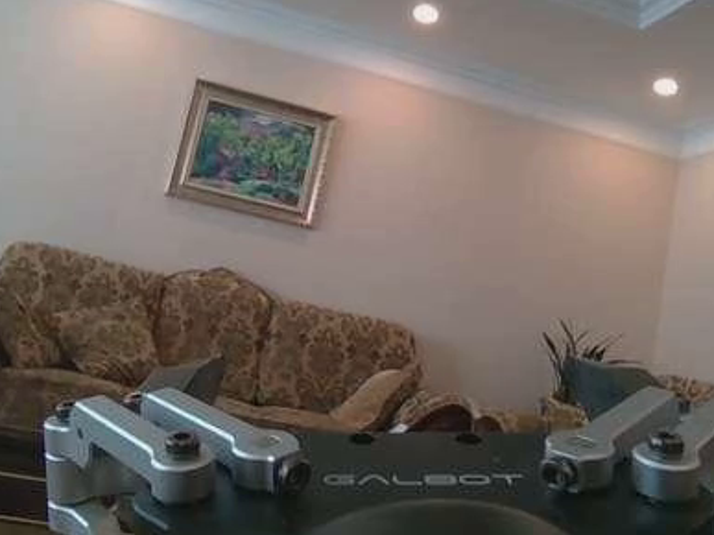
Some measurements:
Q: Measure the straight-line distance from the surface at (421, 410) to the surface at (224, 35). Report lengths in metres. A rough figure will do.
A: I'd say 2.3m.
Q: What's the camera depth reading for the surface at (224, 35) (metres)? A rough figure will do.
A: About 3.9m.
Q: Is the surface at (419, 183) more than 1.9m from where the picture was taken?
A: yes
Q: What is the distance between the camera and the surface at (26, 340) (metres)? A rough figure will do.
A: The camera is 2.9m from the surface at (26, 340).
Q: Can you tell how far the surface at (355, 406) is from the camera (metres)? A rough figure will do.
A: It's about 3.4m away.
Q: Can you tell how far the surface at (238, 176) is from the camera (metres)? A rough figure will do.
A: The surface at (238, 176) sits about 3.9m away.
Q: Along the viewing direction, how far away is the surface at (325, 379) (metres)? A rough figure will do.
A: 3.6m, roughly.
